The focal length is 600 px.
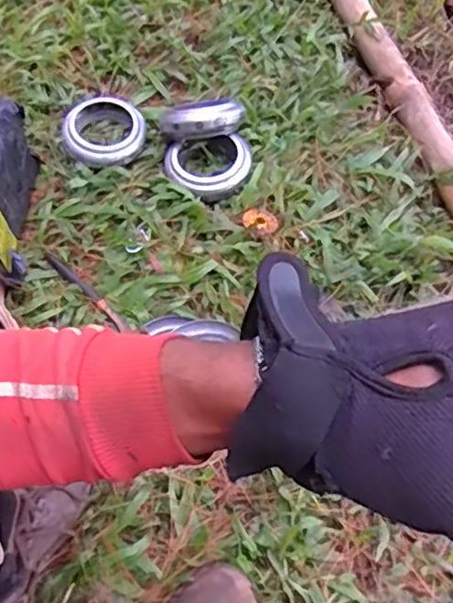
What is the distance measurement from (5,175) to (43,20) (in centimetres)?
46.1

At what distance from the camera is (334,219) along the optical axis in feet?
2.86

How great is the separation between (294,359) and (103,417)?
0.10 metres

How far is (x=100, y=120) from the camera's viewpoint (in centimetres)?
95.3

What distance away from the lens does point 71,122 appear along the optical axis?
3.015ft

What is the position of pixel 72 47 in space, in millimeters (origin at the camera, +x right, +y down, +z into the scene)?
(-276, -456, 1021)

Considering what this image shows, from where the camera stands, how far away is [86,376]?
0.28 meters

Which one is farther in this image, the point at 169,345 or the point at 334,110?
the point at 334,110

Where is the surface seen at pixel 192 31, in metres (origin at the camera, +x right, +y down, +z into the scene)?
(-0.062, -0.497, 1.064)

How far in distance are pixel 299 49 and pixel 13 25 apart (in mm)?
536

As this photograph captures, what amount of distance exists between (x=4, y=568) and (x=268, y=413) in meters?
0.45

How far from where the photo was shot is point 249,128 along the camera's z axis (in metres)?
0.94

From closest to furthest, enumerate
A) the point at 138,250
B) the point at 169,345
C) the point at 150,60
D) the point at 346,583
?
the point at 169,345 → the point at 346,583 → the point at 138,250 → the point at 150,60

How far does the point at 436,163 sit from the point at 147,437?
78.0cm

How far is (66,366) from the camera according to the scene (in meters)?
0.29

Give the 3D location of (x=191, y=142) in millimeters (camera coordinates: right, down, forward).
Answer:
(-54, -248, 914)

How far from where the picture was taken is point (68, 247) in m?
0.84

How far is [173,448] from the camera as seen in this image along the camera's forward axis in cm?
28.0

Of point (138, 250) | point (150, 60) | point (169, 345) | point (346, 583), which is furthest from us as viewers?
point (150, 60)

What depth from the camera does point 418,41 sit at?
3.588 ft

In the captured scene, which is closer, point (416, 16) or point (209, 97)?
point (209, 97)

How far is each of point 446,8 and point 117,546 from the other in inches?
43.08
